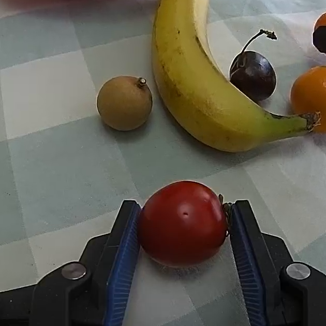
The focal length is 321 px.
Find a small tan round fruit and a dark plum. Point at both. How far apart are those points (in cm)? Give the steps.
Small tan round fruit: at (124, 103), depth ≈ 15.2 cm
Dark plum: at (253, 77), depth ≈ 18.1 cm
Offset in the image plane ≈ 7.1 cm
Depth offset = 18.1 - 15.2 = 2.9 cm
Straight-line distance = √(offset in the image plane² + depth offset²) = √(7.1² + 2.9²) = 7.7 cm
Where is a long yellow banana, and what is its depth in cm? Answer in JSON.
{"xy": [194, 71], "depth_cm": 15.7}
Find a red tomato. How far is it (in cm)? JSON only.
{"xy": [183, 222], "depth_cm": 10.9}
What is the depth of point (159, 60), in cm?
16.8
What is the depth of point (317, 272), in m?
0.07
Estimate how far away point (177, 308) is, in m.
0.12
